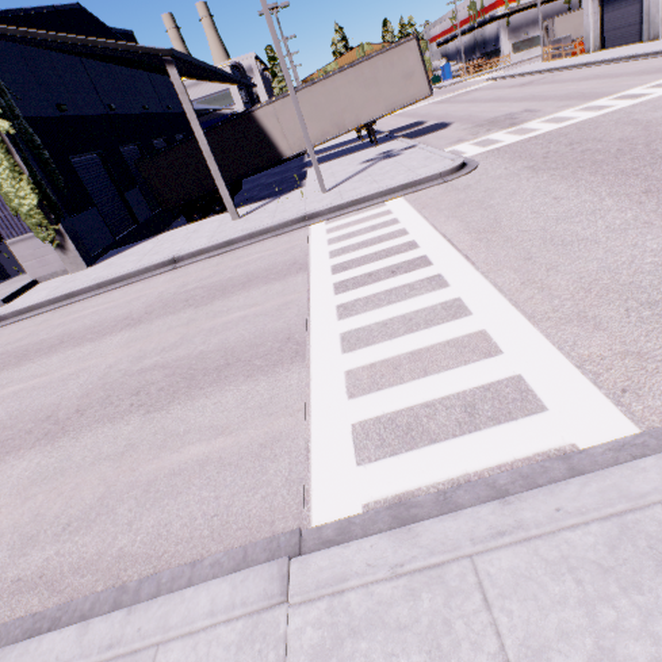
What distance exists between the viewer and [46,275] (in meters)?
16.7

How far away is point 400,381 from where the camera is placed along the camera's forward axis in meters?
5.05

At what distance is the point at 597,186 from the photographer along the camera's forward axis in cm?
850

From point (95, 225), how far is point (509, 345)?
1801cm

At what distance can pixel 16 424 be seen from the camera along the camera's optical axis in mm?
7347

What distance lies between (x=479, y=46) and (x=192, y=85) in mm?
49689

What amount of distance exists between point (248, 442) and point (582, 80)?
2850 centimetres

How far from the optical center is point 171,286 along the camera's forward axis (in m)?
11.8

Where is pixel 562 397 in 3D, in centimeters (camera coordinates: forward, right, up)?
(401, 222, -63)

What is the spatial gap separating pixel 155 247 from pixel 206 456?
1304 cm

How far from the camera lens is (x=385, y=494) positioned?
375cm

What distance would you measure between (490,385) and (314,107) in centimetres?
2089

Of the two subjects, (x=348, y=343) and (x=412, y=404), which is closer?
(x=412, y=404)

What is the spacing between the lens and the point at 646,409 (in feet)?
11.7

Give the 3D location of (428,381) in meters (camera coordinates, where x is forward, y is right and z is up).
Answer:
(4.88, 1.13, -0.57)

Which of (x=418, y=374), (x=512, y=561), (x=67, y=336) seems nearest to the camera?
(x=512, y=561)

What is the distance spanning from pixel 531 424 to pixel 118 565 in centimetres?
394

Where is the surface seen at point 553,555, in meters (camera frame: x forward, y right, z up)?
(2.60, 1.37, -1.38)

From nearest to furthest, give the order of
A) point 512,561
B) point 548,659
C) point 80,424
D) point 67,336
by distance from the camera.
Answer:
point 548,659, point 512,561, point 80,424, point 67,336

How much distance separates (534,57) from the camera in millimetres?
59361

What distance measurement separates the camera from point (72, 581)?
409 cm

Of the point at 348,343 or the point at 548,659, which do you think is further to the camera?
the point at 348,343
